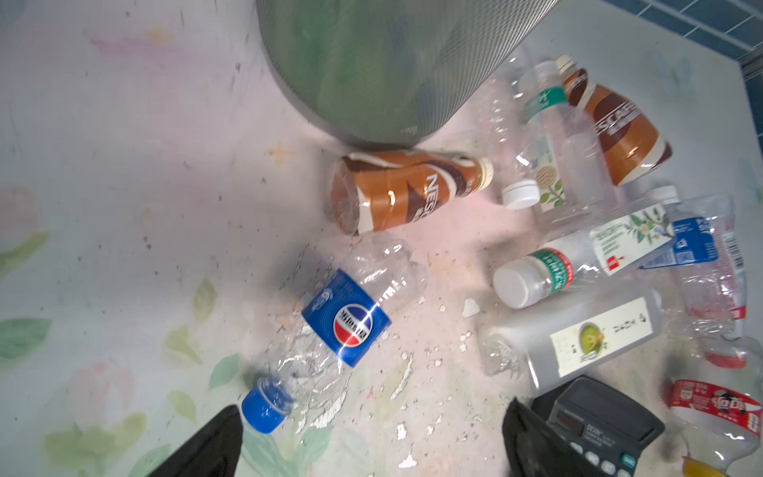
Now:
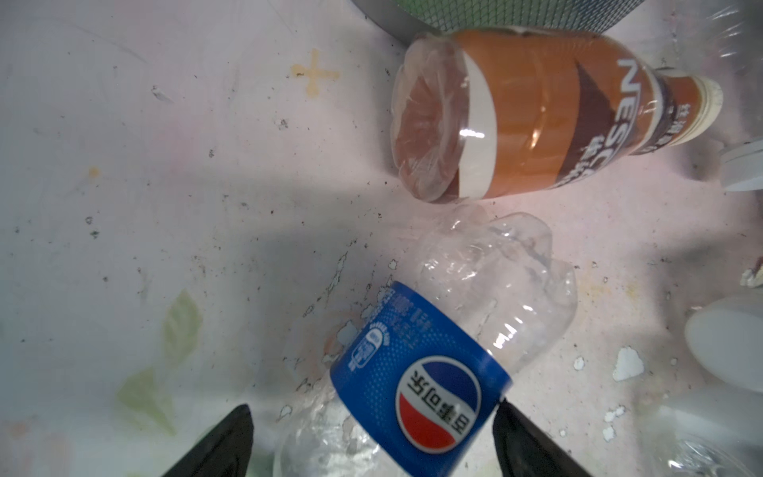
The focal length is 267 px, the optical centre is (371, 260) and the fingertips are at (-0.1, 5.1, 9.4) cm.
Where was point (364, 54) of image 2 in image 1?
[308, 142]
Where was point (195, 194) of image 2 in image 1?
[211, 221]
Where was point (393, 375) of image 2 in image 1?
[333, 312]
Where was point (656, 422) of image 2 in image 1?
[488, 339]
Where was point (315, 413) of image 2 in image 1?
[289, 345]
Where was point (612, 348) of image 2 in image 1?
[461, 299]
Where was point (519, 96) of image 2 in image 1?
[380, 197]
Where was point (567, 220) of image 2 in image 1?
[430, 229]
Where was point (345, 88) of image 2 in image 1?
[298, 161]
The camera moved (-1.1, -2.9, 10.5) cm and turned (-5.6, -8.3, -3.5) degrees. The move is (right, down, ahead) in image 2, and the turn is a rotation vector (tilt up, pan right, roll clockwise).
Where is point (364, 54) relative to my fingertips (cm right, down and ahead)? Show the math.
Same point in image 1: (308, 142)
Lens distortion: small
Corrected for the turn = (308, 142) rotated by (5.6, 8.3, 3.5) degrees = (354, 110)
Shift in y = 110 − 54 = 56 px
Pixels from centre = 110 − 260 = -150 px
Depth = (focal length × move down − pixels from centre × move ahead) ÷ shift = (267 × (-2.9) − (-150) × 10.5) ÷ 56 = (-774.3 − (-1575)) ÷ 56 = 800.7 ÷ 56 = 14.3 cm
Right of the camera ≈ -0.4 cm
Down from the camera ≈ -10.3 cm
From the fingertips = (right, down, depth) − fingertips = (-0.4, -10.3, 14.3) − (-0.1, 5.1, 9.4) = (-0.3, -15.4, 4.9) cm
Would closing now pinch that exact spot? no
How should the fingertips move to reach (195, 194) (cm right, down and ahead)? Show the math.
Same point in image 1: (211, 221)
Lens distortion: small
Corrected for the turn = (211, 221) rotated by (5.6, 8.3, 3.5) degrees = (260, 189)
Shift in x = 260 − 195 = 65 px
Pixels from centre = 260 − 371 = -111 px
Depth = (focal length × move right − pixels from centre × move ahead) ÷ shift = (267 × (-1.1) − (-111) × 10.5) ÷ 65 = (-293.7 − (-1165.5)) ÷ 65 = 871.8 ÷ 65 = 13.4 cm
Right of the camera ≈ -8.8 cm
Down from the camera ≈ -3.1 cm
From the fingertips = (right, down, depth) − fingertips = (-8.8, -3.1, 13.4) − (-0.1, 5.1, 9.4) = (-8.7, -8.2, 4.0) cm
Would closing now pinch that exact spot? no
